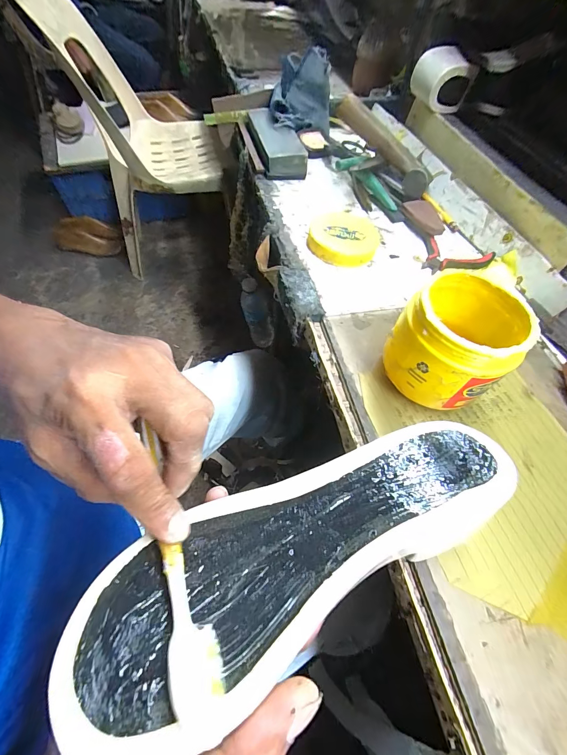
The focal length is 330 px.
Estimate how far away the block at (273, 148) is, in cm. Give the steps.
Opposite edges: (263, 107), (293, 180)
Actual span across the line of sight ≈ 12.8 cm
Apparent span = √((293 - 263)² + (180 - 107)²) = 79 px
Distance = focal length · actual span / apparent span = 330 · 12.8 / 79 = 53.5 cm
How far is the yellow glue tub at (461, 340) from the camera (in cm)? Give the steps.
Opposite edges: (400, 393), (516, 289)
Actual span across the line of sight ≈ 13.3 cm
Apparent span = √((516 - 400)² + (393 - 289)²) = 156 px
Distance = focal length · actual span / apparent span = 330 · 13.3 / 156 = 28.1 cm
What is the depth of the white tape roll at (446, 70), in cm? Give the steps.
Opposite edges: (458, 49), (425, 105)
Actual span across the line of sight ≈ 10.2 cm
Apparent span = √((458 - 425)² + (105 - 49)²) = 65 px
Distance = focal length · actual span / apparent span = 330 · 10.2 / 65 = 51.8 cm
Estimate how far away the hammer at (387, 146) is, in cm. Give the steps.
Opposite edges: (341, 98), (425, 193)
Actual span across the line of sight ≈ 18.3 cm
Apparent span = √((425 - 341)² + (193 - 98)²) = 127 px
Distance = focal length · actual span / apparent span = 330 · 18.3 / 127 = 47.6 cm
